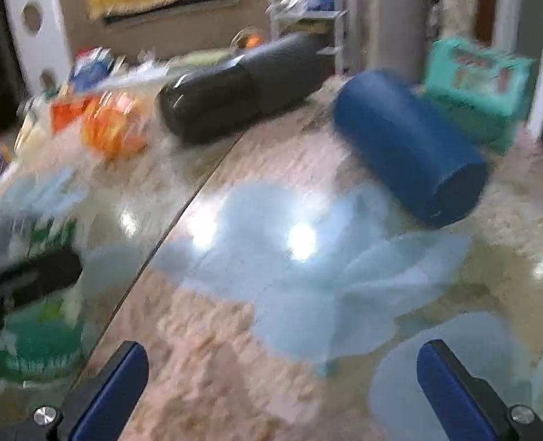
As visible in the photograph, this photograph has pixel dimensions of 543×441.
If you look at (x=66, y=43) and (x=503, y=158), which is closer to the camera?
(x=503, y=158)

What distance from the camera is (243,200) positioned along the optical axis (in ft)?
0.87

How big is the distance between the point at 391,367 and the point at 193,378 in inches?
3.98

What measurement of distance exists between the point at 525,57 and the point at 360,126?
1.47 m

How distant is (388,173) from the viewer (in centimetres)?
23.3

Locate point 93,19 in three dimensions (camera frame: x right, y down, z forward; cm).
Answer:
(-129.4, -149.0, 190.8)

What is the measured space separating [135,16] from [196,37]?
0.49m

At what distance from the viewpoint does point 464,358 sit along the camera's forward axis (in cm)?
14.7

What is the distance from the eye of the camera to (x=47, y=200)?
31.3cm

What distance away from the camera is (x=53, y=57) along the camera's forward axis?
2.21 m

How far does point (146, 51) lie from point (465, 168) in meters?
2.39

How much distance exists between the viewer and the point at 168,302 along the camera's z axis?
7.74 inches

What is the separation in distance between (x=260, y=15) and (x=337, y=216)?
194.4 centimetres

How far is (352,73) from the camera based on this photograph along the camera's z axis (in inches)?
62.64

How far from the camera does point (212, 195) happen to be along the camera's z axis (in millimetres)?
275

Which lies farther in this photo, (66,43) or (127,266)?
(66,43)

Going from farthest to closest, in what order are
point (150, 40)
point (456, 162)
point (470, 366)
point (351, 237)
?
1. point (150, 40)
2. point (351, 237)
3. point (456, 162)
4. point (470, 366)

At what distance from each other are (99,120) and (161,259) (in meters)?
0.18

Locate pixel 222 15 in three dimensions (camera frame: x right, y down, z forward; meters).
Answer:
(-0.309, -1.258, 1.796)

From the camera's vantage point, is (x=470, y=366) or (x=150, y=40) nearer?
(x=470, y=366)

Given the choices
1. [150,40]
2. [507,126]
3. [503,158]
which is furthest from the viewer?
[150,40]

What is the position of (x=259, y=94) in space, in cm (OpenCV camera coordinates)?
(-1.2, -12.6, 32.4)

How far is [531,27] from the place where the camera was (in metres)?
0.96
